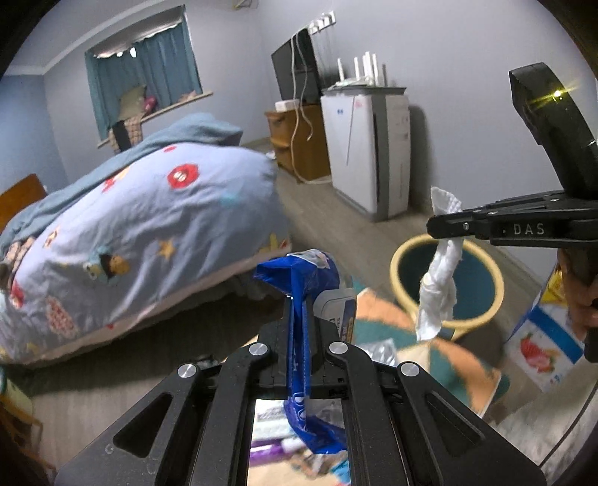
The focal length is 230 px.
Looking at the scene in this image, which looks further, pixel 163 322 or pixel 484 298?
pixel 163 322

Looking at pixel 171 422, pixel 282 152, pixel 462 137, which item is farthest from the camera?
pixel 282 152

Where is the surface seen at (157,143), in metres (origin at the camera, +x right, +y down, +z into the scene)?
(-0.430, -0.316, 0.551)

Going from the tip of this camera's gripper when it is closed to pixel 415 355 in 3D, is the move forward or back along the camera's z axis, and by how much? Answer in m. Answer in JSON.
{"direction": "forward", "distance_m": 0.183}

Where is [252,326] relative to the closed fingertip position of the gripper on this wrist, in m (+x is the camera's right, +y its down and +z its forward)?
(-0.148, 0.217, 0.564)

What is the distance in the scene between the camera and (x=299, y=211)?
3.945 feet

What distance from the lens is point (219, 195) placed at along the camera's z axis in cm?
43.6

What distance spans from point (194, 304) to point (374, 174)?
808 millimetres

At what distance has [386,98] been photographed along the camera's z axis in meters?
0.694

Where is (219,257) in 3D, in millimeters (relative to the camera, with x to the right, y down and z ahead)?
(-167, 22, 464)

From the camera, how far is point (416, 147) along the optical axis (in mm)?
891

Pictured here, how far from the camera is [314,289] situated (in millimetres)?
127

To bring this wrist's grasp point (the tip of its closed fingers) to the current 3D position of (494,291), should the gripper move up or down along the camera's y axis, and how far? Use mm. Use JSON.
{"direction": "down", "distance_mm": 56}

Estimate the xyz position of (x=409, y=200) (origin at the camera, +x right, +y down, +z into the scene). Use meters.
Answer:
(0.564, -0.240, 1.074)

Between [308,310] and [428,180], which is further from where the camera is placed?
[428,180]

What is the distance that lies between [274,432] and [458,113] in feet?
3.417

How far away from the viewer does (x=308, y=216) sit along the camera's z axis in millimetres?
1150

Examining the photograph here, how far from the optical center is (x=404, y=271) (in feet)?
1.576

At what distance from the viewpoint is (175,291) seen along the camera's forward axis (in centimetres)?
47.1

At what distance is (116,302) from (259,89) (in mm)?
2877

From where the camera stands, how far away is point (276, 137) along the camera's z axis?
1.545 meters

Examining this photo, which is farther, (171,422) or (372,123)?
(372,123)

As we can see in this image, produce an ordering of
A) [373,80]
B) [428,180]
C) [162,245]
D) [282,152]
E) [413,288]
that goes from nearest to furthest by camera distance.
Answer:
[162,245] → [413,288] → [373,80] → [428,180] → [282,152]

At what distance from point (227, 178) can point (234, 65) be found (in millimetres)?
2723

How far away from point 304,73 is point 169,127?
902 mm

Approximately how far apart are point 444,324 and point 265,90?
120.27 inches

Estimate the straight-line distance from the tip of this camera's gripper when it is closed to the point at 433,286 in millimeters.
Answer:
122
